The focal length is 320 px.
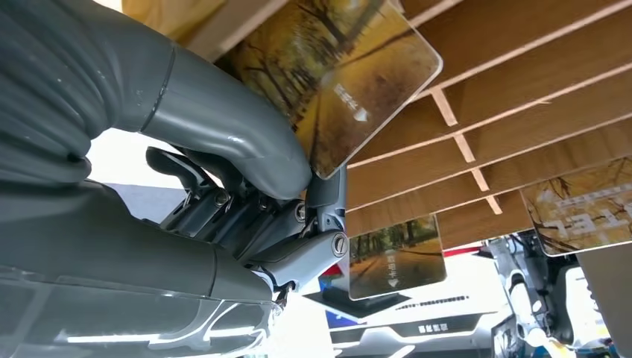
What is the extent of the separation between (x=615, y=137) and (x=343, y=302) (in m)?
1.357

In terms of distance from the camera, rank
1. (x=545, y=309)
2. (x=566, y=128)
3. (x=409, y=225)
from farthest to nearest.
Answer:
(x=545, y=309) → (x=409, y=225) → (x=566, y=128)

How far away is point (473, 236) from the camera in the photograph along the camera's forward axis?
0.617ft

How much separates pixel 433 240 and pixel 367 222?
4.1 cm

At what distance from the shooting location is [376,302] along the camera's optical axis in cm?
139.5

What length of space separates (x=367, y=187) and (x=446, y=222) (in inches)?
2.36

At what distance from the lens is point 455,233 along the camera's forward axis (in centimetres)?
19.4

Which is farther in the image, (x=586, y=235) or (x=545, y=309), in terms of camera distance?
(x=545, y=309)

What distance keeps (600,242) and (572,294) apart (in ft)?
6.583

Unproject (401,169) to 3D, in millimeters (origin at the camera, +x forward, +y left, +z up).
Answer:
(167, -45, 7)

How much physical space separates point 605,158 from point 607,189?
0.048ft

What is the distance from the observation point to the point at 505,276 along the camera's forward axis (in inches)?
70.73

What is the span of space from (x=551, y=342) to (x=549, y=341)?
0.017 m

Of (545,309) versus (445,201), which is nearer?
(445,201)

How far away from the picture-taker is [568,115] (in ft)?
0.423

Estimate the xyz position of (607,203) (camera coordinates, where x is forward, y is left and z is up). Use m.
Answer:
(0.132, -0.121, -0.008)

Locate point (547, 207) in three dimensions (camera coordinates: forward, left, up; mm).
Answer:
(146, -106, -11)

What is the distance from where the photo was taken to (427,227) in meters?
0.175

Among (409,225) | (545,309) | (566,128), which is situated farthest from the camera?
(545,309)

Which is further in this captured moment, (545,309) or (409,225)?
(545,309)

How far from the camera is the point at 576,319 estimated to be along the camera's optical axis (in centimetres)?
161.0

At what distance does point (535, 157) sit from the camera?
155mm

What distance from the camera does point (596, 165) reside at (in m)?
0.140
